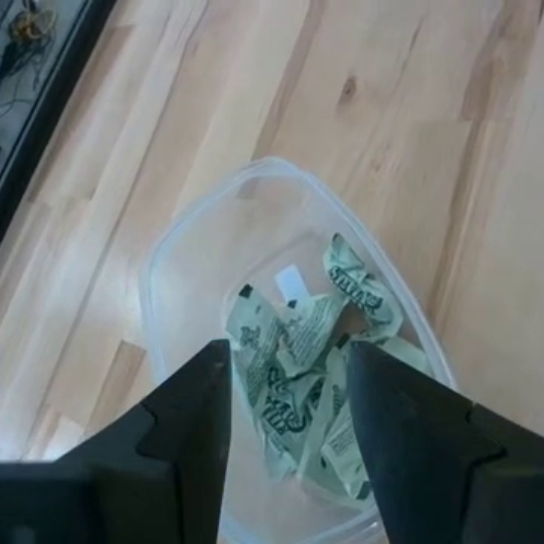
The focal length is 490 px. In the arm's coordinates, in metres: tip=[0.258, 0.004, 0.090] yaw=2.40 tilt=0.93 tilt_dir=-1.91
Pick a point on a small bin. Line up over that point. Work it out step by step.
Small bin: at (257, 228)
Going straight down, the gripper lands at: (391, 430)
Gap right in the picture ≈ -0.054 m
Gap up in the picture ≈ 0.106 m
Picture right, in the arm's axes = (cos(yaw), sin(yaw)) = (cos(2.40), sin(2.40)) = (-0.737, 0.675)
Picture up, in the arm's axes = (-sin(yaw), cos(yaw)) = (-0.675, -0.737)
Move = gap right × picture right + gap up × picture up = -0.054 × (-0.737, 0.675) + 0.106 × (-0.675, -0.737) = (-0.032, -0.115) m
Goal = tip + move = (0.258, 0.004) + (-0.032, -0.115) = (0.226, -0.111) m
Distance to move = √((-0.032)² + (-0.115)²) = 0.119 m
Lined up before the move (within 0.02 m)? 0.119 ≥ 0.02, so no
